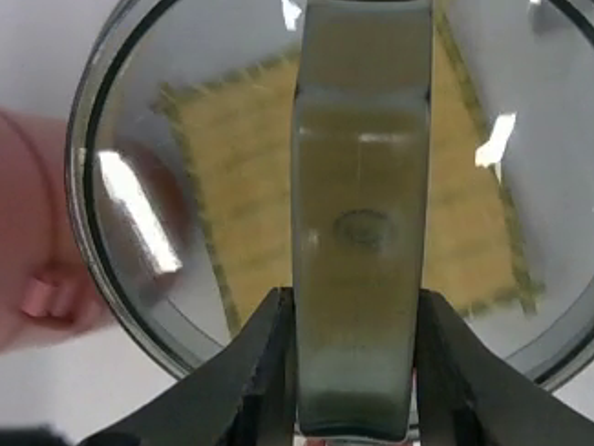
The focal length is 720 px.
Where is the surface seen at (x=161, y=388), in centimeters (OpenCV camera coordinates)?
(-9.8, 12.1, 54.0)

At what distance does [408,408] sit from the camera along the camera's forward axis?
0.13 metres

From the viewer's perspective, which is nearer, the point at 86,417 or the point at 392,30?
the point at 392,30

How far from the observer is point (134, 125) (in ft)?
0.58

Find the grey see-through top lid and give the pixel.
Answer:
(560, 127)

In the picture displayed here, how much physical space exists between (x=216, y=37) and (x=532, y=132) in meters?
0.07

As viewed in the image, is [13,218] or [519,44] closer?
[519,44]

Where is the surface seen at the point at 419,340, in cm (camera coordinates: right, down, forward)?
(2.0, 1.9, 11.7)

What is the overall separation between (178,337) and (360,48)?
10.7cm

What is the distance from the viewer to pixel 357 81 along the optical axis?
114 mm

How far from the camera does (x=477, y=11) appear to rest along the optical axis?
148 millimetres

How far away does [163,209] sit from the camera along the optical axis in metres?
0.19

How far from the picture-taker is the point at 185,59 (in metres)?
0.17

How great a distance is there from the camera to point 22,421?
0.58 metres

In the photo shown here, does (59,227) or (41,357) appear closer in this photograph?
(59,227)

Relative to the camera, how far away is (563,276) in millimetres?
170

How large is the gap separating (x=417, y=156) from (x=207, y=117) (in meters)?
0.08
